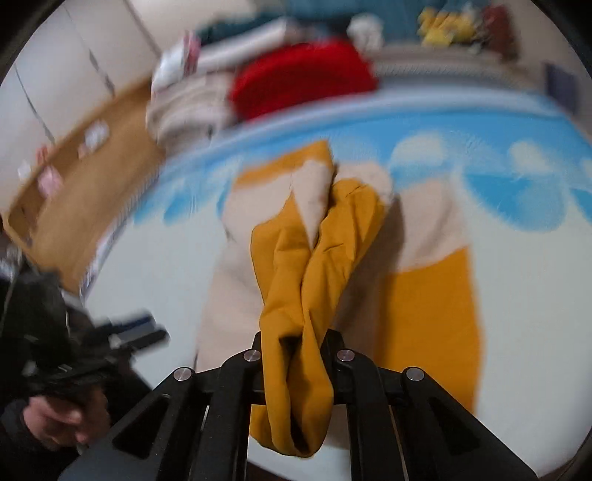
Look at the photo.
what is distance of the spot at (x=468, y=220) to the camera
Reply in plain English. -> Around 10.5 in.
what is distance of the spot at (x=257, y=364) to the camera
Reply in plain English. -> Around 3.1 in.
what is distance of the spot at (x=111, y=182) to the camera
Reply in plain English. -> Around 34.6 in.
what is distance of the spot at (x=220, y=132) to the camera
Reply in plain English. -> Around 33.6 in.
